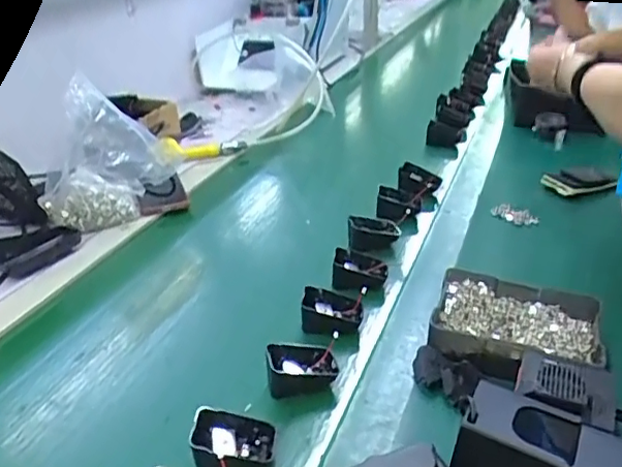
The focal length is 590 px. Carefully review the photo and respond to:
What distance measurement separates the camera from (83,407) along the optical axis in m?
0.561

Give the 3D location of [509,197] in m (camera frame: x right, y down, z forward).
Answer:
(0.382, -0.068, 1.137)

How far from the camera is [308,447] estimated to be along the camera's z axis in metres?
0.514

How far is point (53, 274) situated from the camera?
773mm

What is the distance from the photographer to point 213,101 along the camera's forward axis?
148.6 centimetres

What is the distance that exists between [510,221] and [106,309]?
1.925 feet

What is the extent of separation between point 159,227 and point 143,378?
14.51 inches

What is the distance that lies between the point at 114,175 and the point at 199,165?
0.275 meters

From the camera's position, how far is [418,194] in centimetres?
91.5

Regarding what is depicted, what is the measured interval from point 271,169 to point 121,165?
376 mm

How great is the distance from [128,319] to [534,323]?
0.460 metres

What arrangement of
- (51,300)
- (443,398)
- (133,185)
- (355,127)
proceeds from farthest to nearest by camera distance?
(355,127) > (133,185) > (51,300) > (443,398)

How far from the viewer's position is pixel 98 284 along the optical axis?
0.810m

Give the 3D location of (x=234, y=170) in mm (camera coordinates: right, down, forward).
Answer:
(-153, -125, 1180)

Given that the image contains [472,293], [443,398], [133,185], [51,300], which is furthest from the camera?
[133,185]

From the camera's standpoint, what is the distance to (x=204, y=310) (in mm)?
706

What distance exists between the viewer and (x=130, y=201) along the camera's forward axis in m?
0.904

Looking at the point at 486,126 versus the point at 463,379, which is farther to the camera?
the point at 486,126

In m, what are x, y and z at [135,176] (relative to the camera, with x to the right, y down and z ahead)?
(-0.261, -0.086, 0.883)

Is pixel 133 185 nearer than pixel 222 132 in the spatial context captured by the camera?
Yes

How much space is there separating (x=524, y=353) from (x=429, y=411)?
10.2 cm

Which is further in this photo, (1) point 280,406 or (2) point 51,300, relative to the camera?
(2) point 51,300

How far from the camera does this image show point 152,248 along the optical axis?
0.875 m
